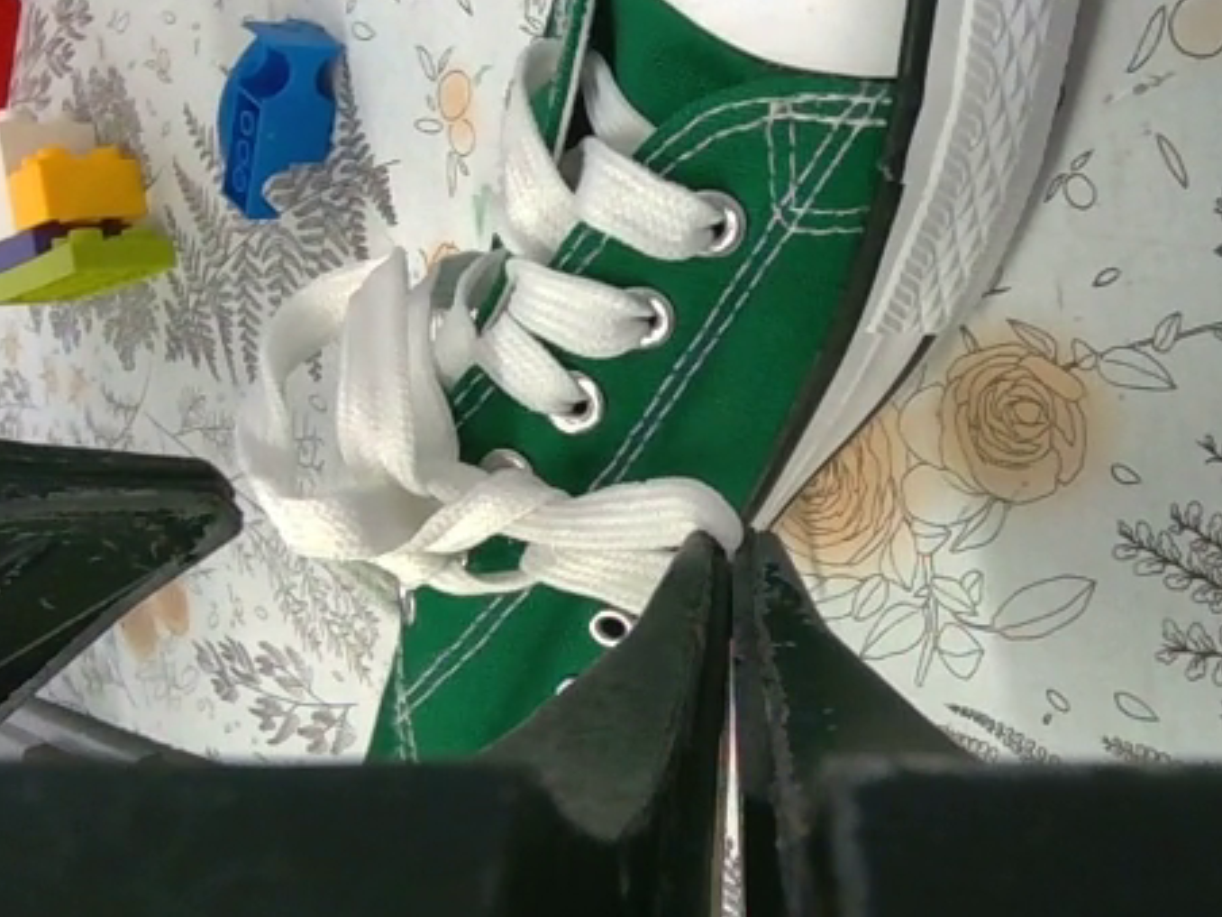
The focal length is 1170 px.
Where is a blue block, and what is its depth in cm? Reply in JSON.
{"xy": [279, 106], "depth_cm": 29.4}
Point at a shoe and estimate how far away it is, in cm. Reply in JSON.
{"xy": [782, 98], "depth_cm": 15.4}
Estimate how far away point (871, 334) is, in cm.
17.6
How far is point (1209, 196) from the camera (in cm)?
16.3
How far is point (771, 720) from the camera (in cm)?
8.7
